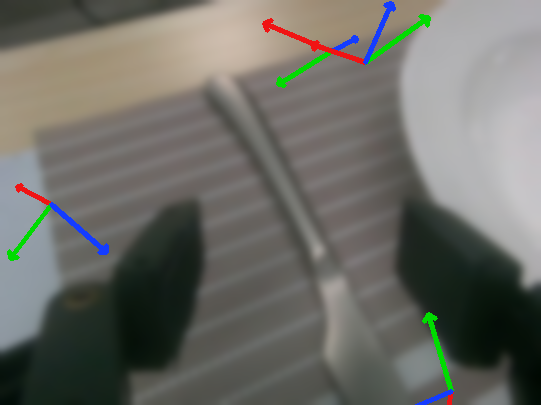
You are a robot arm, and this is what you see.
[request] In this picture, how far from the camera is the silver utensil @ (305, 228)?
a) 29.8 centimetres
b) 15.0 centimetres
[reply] b
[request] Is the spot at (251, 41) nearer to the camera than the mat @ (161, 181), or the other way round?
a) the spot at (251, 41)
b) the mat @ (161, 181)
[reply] b
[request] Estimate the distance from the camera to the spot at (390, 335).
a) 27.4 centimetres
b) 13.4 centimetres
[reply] b
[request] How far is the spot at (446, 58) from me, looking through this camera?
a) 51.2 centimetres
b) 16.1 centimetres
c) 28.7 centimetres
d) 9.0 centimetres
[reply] b
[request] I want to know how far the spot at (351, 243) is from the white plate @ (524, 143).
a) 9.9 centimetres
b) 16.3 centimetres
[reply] a
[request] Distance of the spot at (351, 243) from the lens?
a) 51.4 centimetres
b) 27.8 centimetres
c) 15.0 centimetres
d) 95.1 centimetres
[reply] c
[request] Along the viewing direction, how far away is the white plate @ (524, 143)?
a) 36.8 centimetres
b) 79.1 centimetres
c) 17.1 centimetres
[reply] c
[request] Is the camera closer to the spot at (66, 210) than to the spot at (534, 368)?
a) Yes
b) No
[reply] b
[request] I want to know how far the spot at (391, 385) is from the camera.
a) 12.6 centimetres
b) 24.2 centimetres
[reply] a
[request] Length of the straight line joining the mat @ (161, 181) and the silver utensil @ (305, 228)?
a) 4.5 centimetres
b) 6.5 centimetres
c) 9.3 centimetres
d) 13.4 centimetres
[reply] b
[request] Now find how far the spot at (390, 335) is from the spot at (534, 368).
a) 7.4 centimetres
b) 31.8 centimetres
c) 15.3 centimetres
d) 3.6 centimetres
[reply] a
